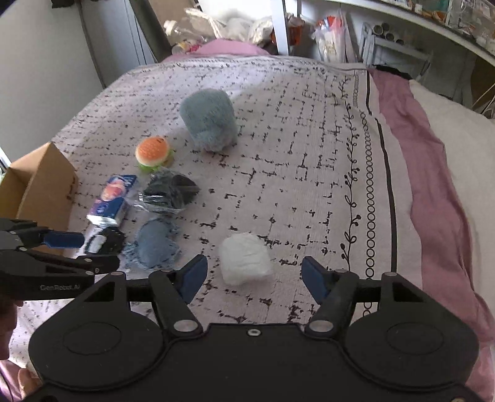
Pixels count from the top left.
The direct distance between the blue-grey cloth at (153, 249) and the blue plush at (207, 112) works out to 0.17 metres.
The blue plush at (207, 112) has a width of 0.06 metres.
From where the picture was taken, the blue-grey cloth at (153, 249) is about 0.21 metres away.
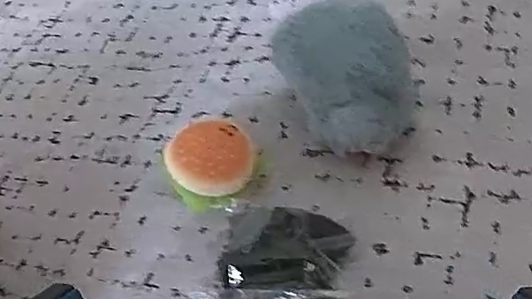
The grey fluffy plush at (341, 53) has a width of 0.07 metres.
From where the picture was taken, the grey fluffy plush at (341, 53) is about 0.35 metres away.
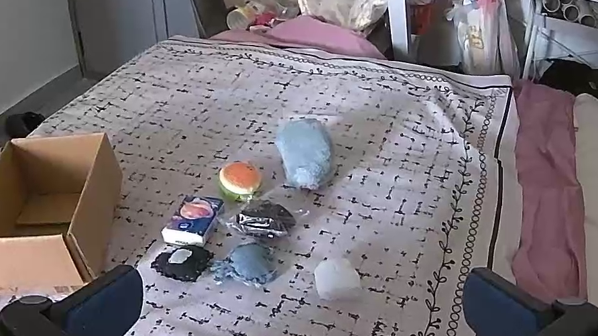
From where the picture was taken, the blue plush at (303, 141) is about 0.63 metres away.
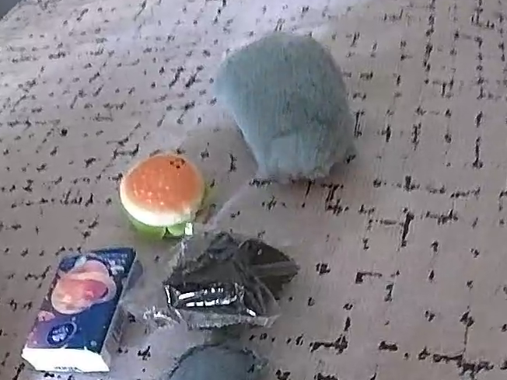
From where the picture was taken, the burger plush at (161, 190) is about 0.34 metres away.
